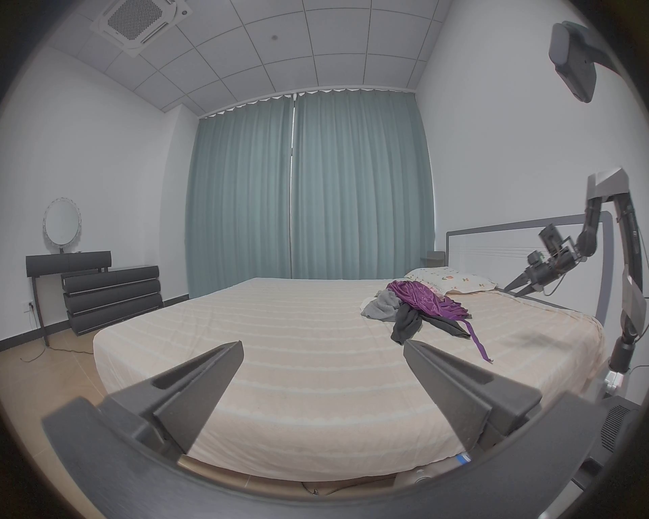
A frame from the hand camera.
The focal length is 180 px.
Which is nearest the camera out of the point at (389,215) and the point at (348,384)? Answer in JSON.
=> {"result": "point at (348,384)"}
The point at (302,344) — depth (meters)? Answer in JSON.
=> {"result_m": 0.51}
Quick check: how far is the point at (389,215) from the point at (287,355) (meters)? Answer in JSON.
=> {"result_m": 1.84}
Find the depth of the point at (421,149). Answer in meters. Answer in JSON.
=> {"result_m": 1.76}
